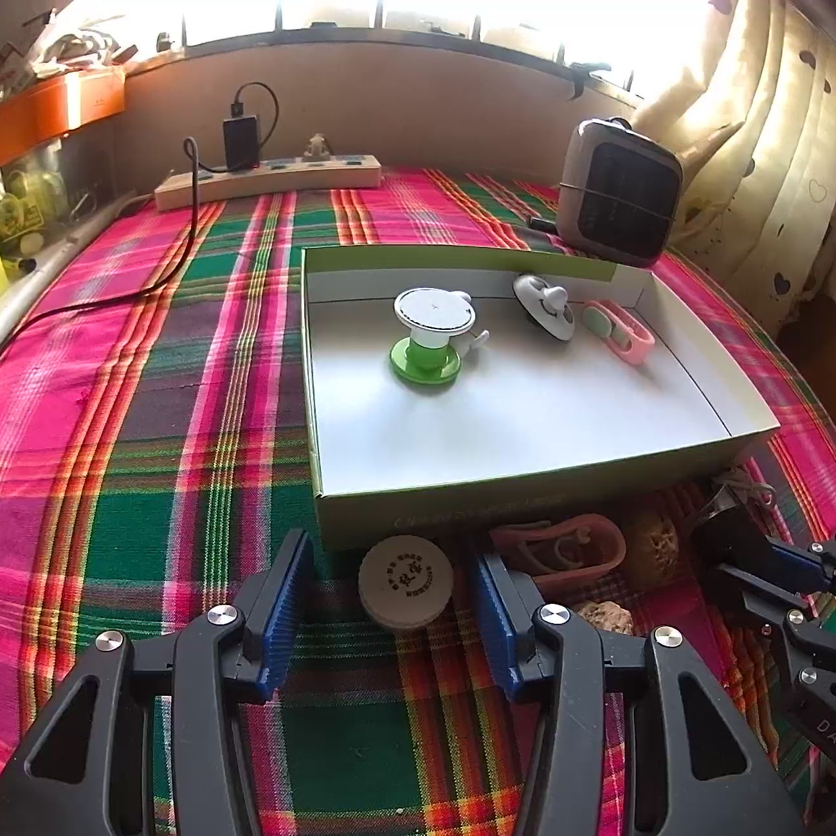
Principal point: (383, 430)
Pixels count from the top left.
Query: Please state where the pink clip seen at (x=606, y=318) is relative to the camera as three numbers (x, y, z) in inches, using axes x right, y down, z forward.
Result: (5.2, -2.8, 8.0)
